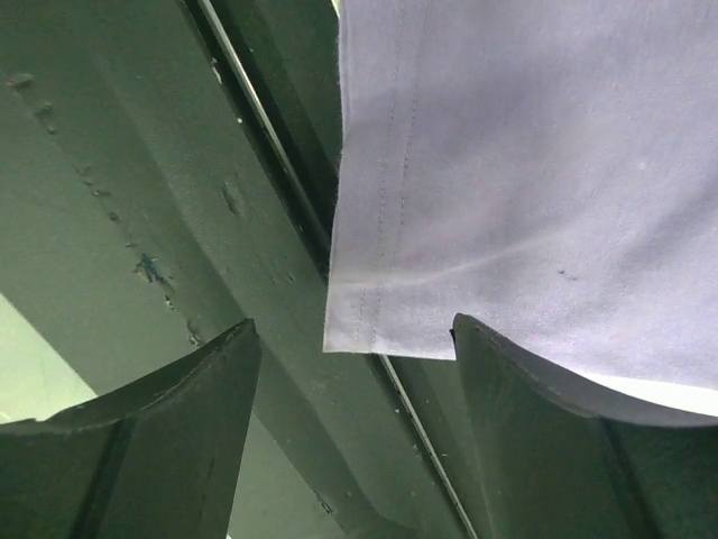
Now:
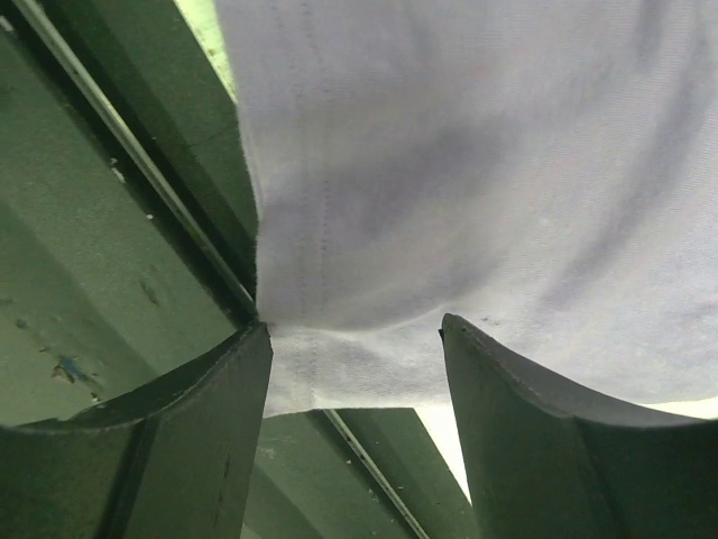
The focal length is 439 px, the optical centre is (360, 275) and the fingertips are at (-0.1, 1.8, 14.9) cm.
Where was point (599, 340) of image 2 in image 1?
[688, 311]
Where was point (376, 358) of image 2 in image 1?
[441, 303]
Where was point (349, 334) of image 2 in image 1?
[417, 273]
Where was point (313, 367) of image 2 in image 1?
[377, 306]
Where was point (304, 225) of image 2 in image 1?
[388, 141]
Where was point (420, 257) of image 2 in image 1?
[500, 191]
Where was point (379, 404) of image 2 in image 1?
[436, 351]
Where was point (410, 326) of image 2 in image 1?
[480, 270]
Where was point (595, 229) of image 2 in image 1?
[700, 179]
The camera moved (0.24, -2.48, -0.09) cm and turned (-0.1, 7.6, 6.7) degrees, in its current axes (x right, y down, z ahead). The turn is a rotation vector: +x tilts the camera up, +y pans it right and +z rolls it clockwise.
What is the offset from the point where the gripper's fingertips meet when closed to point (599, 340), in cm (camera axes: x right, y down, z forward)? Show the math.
Same point in image 1: (688, 311)
Lens distortion: small
Without the rotation = (688, 311) rotated by (0.1, -7.6, -6.7) degrees = (607, 275)
Shift in y = 275 - 340 = -65 px
Pixels from centre = 275 - 275 = 0 px
Depth = (focal length * move down - pixels from centre * move ahead) / shift = (439 * (-2.48) - 0 * (-0.09)) / (-65) = (-1088.72 - 0) / (-65) = -1088.72 / (-65) = 16.7 cm
Right of the camera = (x - centre x) * depth / focal length = (599 - 360) * 16.7 / 439 = 9.1 cm
Down from the camera = (y - centre y) * depth / focal length = (340 - 275) * 16.7 / 439 = 2.5 cm
Offset = (right, down, depth) - fingertips = (9.1, 2.5, 16.7) - (-0.1, 1.8, 14.9) = (9.2, 0.7, 1.8) cm
Is that point where the fingertips would close? no
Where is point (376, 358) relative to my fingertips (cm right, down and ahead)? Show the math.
Same point in image 1: (441, 303)
Lens distortion: small
Without the rotation = (441, 303) rotated by (0.1, -7.6, -6.7) degrees = (385, 296)
Shift in y = 296 - 358 = -62 px
Pixels from centre = 296 - 275 = 21 px
Depth = (focal length * move down - pixels from centre * move ahead) / shift = (439 * (-2.48) - 21 * (-0.09)) / (-62) = (-1088.72 - (-1.89)) / (-62) = -1086.83 / (-62) = 17.5 cm
Right of the camera = (x - centre x) * depth / focal length = (376 - 360) * 17.5 / 439 = 0.6 cm
Down from the camera = (y - centre y) * depth / focal length = (358 - 275) * 17.5 / 439 = 3.3 cm
Offset = (right, down, depth) - fingertips = (0.6, 3.3, 17.5) - (-0.1, 1.8, 14.9) = (0.7, 1.5, 2.6) cm
Is that point where the fingertips would close? no
